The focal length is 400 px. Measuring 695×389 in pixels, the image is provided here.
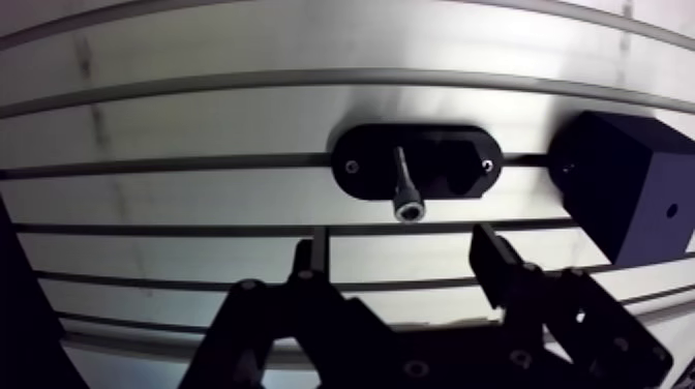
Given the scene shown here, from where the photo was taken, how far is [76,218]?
25.5 centimetres

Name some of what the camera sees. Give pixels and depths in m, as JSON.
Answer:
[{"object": "dark blue cube", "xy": [631, 197], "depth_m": 0.176}, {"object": "black oval holder", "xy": [434, 145], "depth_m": 0.219}, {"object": "slotted aluminium table", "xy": [207, 63], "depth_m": 0.206}]

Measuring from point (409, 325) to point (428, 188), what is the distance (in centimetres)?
13.4

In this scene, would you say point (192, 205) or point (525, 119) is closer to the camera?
point (525, 119)

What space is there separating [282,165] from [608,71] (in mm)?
224

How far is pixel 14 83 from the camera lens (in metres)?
0.202

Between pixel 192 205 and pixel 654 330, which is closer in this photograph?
pixel 192 205

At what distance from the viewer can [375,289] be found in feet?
0.945

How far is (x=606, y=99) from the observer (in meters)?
0.216

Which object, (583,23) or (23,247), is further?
(23,247)

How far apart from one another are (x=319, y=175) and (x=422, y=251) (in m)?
0.091

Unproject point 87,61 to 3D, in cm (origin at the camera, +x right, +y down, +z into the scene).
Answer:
(-15.1, -8.5, 20.1)

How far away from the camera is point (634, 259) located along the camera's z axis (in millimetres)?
190

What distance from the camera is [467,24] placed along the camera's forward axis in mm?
197

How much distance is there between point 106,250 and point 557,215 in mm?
341

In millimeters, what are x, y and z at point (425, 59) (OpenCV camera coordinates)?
(52, -77, 207)

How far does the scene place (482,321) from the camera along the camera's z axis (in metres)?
0.305

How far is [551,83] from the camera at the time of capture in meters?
0.217
